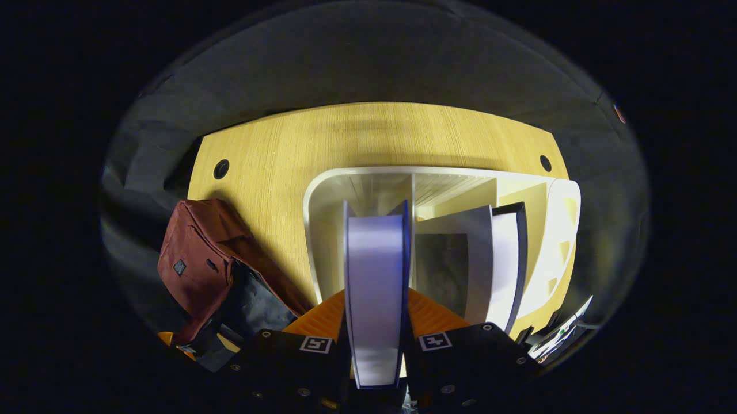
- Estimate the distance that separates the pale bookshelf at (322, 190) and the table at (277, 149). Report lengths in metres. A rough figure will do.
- 0.27 m
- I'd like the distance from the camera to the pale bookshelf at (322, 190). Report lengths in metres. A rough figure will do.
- 0.16 m
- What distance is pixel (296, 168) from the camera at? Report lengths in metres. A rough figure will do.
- 0.33 m
